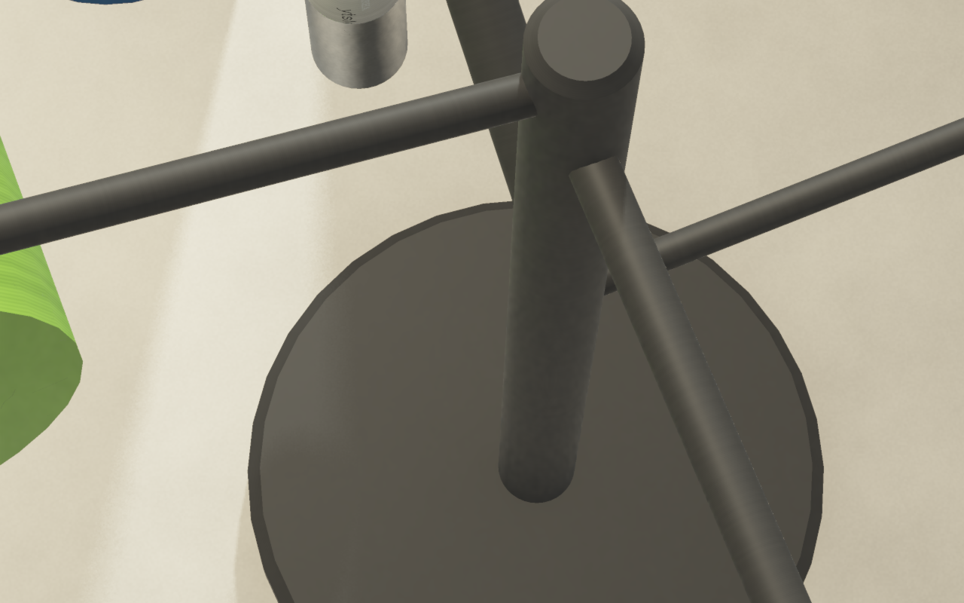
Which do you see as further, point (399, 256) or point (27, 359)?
point (399, 256)

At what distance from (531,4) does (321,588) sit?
15.6 centimetres

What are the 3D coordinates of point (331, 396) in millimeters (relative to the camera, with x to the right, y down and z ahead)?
(-34, 21, 586)

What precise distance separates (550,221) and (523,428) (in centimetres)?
12.2

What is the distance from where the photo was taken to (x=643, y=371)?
588 millimetres

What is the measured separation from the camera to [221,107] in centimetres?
62.3

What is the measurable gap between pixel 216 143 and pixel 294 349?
0.201ft

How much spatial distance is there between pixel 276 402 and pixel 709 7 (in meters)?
0.15

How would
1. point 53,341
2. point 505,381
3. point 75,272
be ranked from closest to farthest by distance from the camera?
point 53,341, point 505,381, point 75,272

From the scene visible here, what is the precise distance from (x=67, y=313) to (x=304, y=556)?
0.279 feet

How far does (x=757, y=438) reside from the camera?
0.58m

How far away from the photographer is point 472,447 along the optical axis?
0.58 meters

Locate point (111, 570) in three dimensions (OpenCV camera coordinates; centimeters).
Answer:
(-8.4, 6.1, 58.7)

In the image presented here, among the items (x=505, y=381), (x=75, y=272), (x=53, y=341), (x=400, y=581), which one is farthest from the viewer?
(x=75, y=272)

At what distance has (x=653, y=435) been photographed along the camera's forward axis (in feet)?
1.91

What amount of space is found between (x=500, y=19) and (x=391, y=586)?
18.0 cm

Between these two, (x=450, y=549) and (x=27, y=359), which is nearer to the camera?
(x=27, y=359)

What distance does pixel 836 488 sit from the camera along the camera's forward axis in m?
0.59

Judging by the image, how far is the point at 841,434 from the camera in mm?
598

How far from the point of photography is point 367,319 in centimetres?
59.1

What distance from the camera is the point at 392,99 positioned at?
624 millimetres

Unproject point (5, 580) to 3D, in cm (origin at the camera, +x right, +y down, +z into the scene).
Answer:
(-10.8, 6.3, 58.6)

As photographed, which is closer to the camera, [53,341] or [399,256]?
[53,341]
